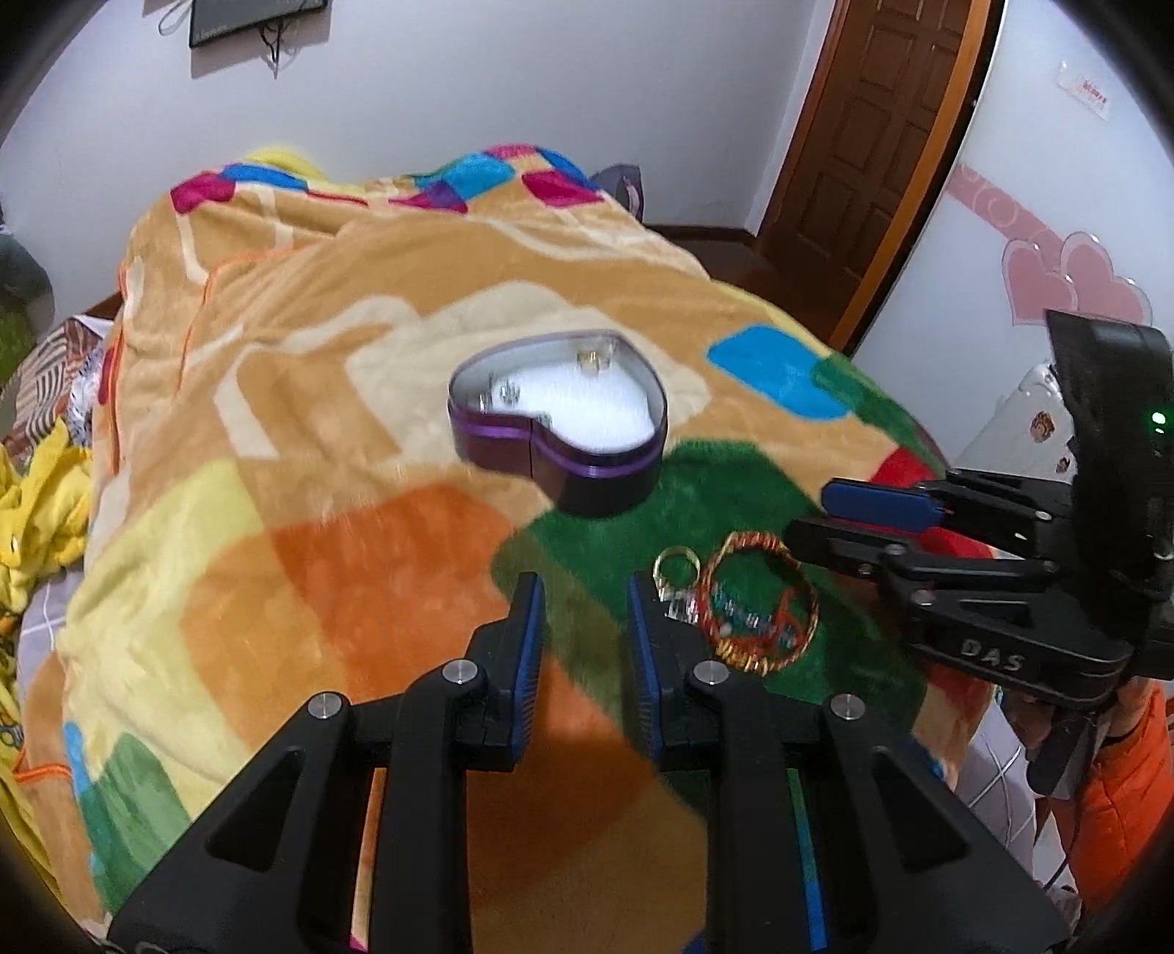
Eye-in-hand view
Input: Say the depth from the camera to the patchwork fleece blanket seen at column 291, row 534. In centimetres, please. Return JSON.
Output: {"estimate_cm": 14.2}
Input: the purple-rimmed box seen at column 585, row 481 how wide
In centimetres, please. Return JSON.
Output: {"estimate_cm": 9.5}
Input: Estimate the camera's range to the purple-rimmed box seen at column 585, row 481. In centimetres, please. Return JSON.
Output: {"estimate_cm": 18.1}
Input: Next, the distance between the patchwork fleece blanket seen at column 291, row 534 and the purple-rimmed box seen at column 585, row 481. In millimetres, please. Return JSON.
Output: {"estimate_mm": 118}
